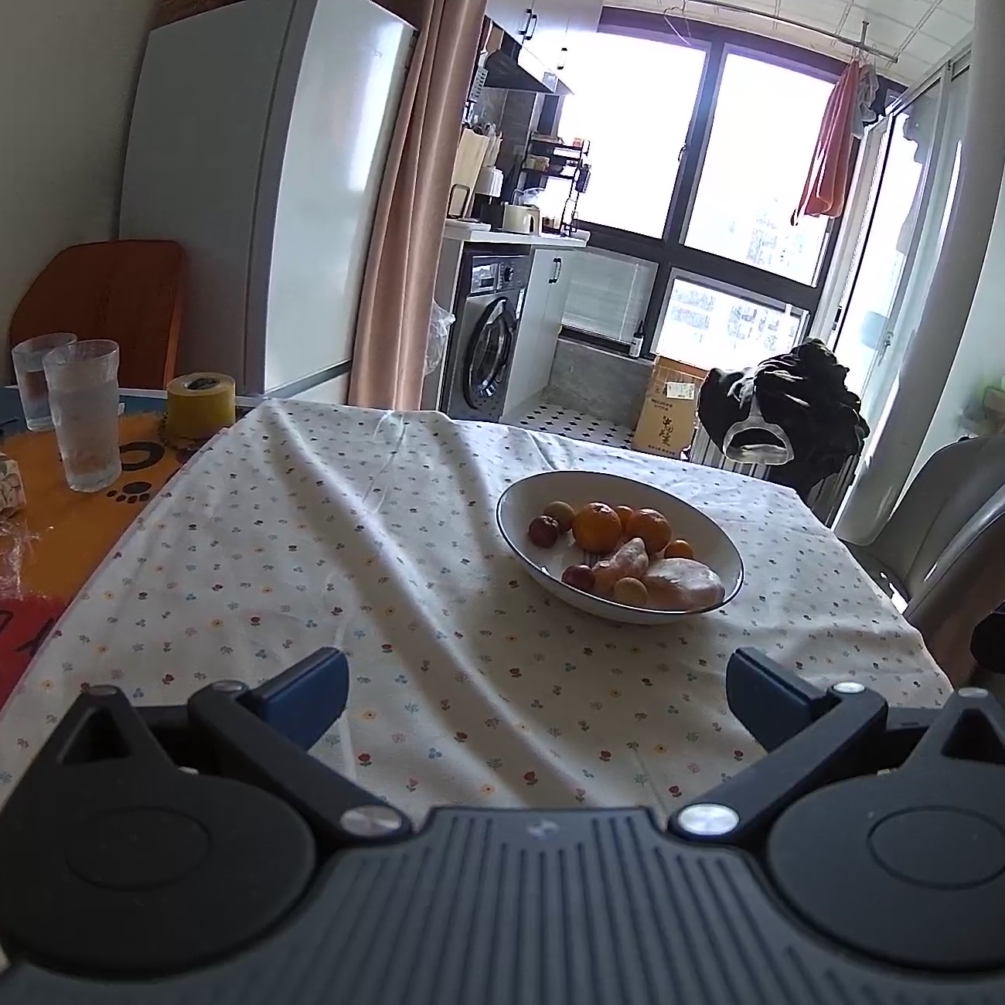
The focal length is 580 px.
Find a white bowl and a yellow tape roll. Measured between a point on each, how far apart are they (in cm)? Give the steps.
White bowl: at (530, 493), depth: about 50.5 cm
Yellow tape roll: at (199, 399), depth: about 52.3 cm
Gap in the image plane: about 36.6 cm
Depth gap = 52.3 - 50.5 = 1.8 cm
Total distance = sqrt(gap in the image plane^2 + depth gap^2) = sqrt(36.6^2 + 1.8^2) = 36.6 cm
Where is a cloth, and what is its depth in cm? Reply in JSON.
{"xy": [801, 392], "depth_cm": 130.5}
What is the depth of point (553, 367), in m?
3.053
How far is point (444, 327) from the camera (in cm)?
163.9
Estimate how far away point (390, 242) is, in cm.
122.8
